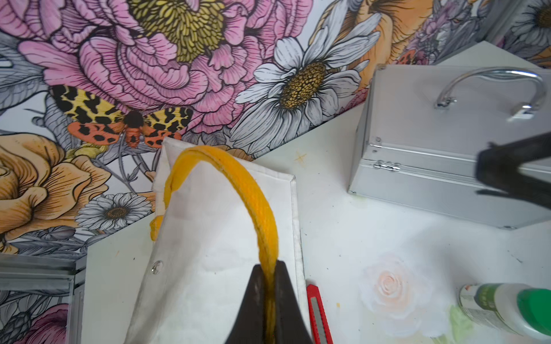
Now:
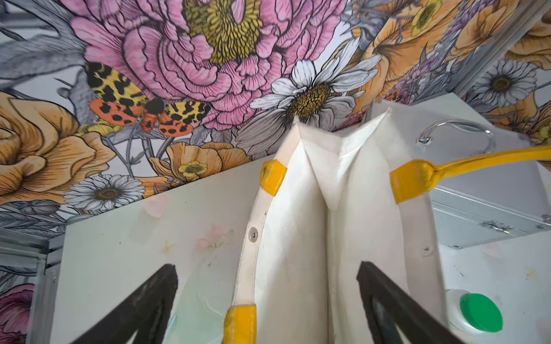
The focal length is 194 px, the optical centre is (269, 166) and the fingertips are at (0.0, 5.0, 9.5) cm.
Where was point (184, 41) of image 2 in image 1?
[142, 44]
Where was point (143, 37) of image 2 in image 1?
[98, 49]
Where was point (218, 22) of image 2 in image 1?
[173, 14]
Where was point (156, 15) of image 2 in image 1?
[103, 21]
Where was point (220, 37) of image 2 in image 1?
[180, 31]
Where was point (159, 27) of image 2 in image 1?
[110, 34]
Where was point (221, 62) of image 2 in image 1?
[189, 59]
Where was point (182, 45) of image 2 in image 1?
[141, 49]
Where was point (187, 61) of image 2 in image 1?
[152, 65]
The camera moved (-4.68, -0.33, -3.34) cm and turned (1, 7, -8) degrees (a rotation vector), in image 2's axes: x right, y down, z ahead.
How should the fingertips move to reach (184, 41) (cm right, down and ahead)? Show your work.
In image 1: (142, 44)
Lens distortion: small
Without the rotation = (142, 44) rotated by (-1, -7, 8) degrees = (127, 19)
Disparity in x = 127 - 184 = -57 px
Pixels from centre = 127 - 269 = -142 px
Depth = (focal length * move right - pixels from centre * move ahead) / disparity = (194 * (-4.68) - (-142) * (-3.34)) / (-57) = (-907.92 - 474.28) / (-57) = -1382.2 / (-57) = 24.2 cm
Right of the camera ~ -10.6 cm
Down from the camera ~ -14.6 cm
From the fingertips = (right, down, depth) - fingertips = (-10.6, -14.6, 24.2) - (0.0, 5.0, 9.5) = (-10.6, -19.6, 14.7) cm
Would the fingertips close on that exact spot? no
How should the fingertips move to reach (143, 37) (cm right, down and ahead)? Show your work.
In image 1: (98, 49)
Lens distortion: small
Without the rotation = (98, 49) rotated by (-1, -7, 8) degrees = (74, 13)
Disparity in x = 74 - 143 = -69 px
Pixels from centre = 74 - 269 = -195 px
Depth = (focal length * move right - pixels from centre * move ahead) / disparity = (194 * (-4.68) - (-195) * (-3.34)) / (-69) = (-907.92 - 651.3) / (-69) = -1559.22 / (-69) = 22.6 cm
Right of the camera ~ -14.7 cm
Down from the camera ~ -14.1 cm
From the fingertips = (right, down, depth) - fingertips = (-14.7, -14.1, 22.6) - (0.0, 5.0, 9.5) = (-14.7, -19.1, 13.1) cm
Would the fingertips close on that exact spot? no
